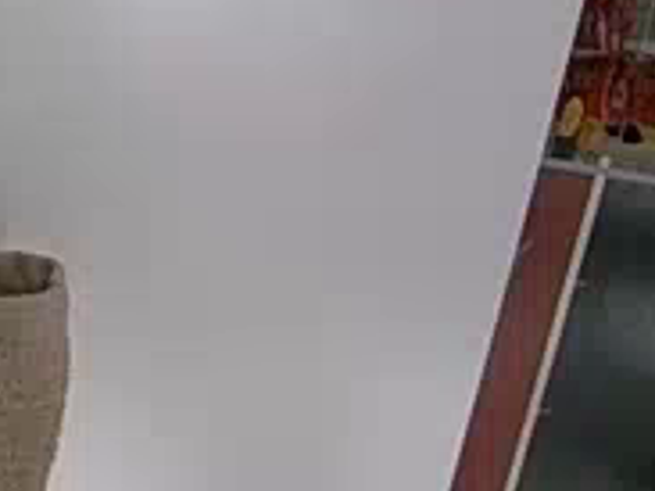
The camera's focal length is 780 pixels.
Query: distance from camera to the point at (73, 127)?
Result: ~26.8cm.
Query: distance from camera to the point at (456, 59)?
Result: ~45.6cm.
Query: distance from camera to the point at (531, 360)?
Result: ~324.2cm.
Query: distance from camera to the point at (280, 123)?
Result: ~35.6cm.
